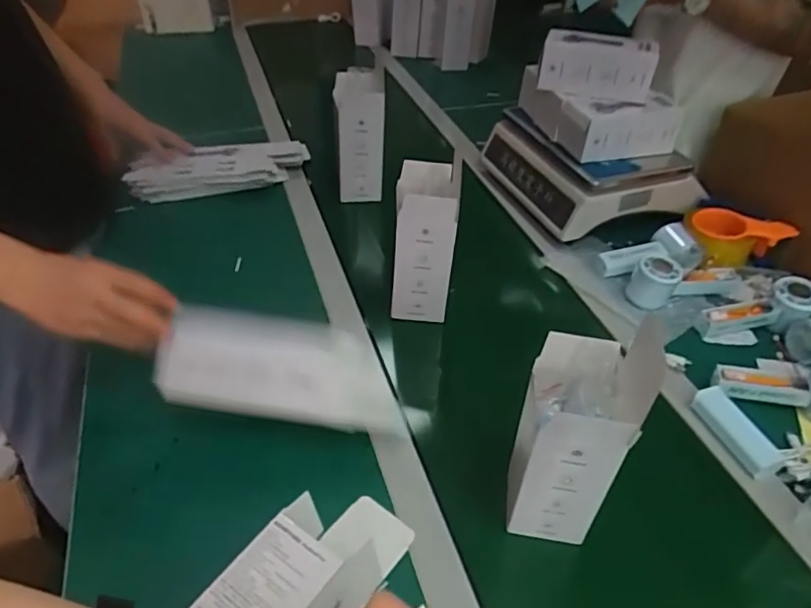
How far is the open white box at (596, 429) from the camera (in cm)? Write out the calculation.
Edges: (656, 318), (510, 532)
True span ≈ 22.5 cm
Span in pixels = √((656 − 510)² + (532 − 318)²) = 259 px
Focal length ≈ 570 px
Depth = focal length × true span ÷ span in pixels = 570 × 22.5 ÷ 259 = 49.5 cm
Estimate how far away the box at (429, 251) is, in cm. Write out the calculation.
Edges: (430, 161), (417, 321)
True span ≈ 20.7 cm
Span in pixels = √((430 − 417)² + (321 − 161)²) = 161 px
Depth = focal length × true span ÷ span in pixels = 570 × 20.7 ÷ 161 = 73.3 cm
